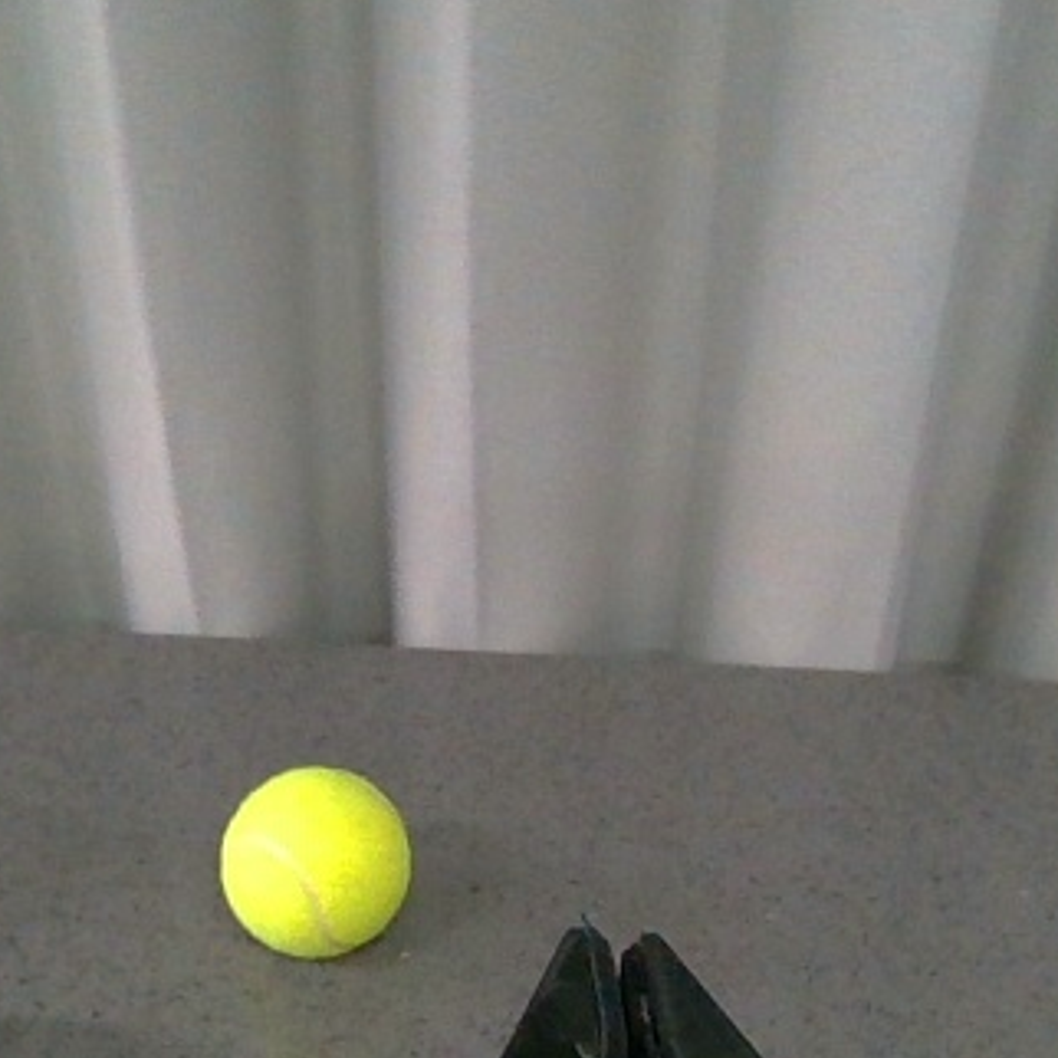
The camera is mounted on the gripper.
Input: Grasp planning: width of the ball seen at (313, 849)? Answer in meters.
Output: 0.066 meters.
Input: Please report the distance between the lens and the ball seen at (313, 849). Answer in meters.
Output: 0.450 meters.
